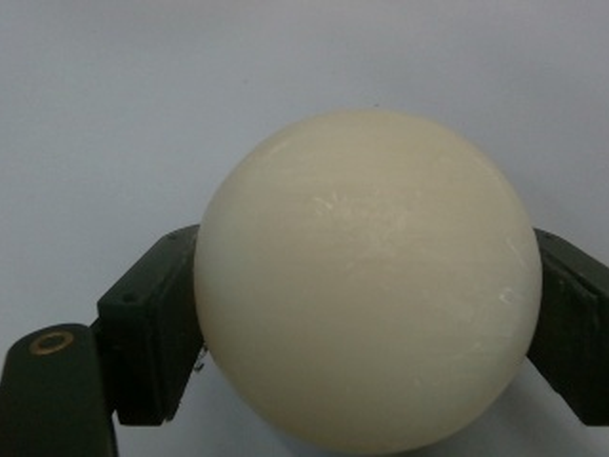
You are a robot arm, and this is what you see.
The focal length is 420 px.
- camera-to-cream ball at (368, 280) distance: 2.6 inches
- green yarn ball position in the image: can't see any green yarn ball
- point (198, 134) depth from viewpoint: 5.2 inches
